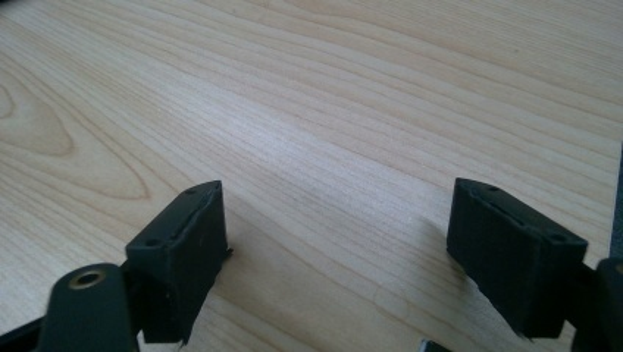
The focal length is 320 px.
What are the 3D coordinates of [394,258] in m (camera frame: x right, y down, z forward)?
(0.028, 0.028, 0.106)

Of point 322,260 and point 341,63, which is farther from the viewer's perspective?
point 341,63

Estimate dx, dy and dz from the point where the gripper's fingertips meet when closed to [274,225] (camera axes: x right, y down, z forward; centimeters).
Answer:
(-2.2, 1.1, -0.1)

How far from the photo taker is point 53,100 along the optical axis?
138mm

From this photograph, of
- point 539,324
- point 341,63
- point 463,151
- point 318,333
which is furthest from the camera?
point 341,63

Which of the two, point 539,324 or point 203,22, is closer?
point 539,324

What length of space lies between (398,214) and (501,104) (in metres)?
0.073

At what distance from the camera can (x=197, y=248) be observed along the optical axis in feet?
0.233

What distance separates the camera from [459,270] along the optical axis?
0.104m

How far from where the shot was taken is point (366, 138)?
129mm

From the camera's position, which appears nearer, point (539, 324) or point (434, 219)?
point (539, 324)

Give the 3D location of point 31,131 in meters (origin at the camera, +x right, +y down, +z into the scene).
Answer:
(-0.115, -0.018, 0.130)

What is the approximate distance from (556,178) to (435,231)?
5.4cm

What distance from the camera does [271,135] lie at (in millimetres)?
129

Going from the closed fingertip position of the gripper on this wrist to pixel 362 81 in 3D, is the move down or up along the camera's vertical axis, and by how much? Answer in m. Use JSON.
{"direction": "up", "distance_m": 0.049}

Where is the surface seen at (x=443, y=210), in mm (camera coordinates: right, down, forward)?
(47, 12, 114)

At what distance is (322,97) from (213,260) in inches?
3.40

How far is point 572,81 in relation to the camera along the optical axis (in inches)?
5.71

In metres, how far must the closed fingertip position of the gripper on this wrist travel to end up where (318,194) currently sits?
0.008

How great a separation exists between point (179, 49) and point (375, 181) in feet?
0.373

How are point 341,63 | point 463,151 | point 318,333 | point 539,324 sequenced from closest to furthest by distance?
point 539,324
point 318,333
point 463,151
point 341,63

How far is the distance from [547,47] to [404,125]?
3.59 inches

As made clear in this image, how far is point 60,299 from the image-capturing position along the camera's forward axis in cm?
5.2

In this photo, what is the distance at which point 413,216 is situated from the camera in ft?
0.371

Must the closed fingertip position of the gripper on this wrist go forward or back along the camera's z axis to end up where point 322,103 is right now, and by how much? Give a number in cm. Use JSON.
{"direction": "forward", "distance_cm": 2.5}

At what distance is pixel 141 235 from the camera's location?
6.3 cm

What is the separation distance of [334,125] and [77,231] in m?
0.101
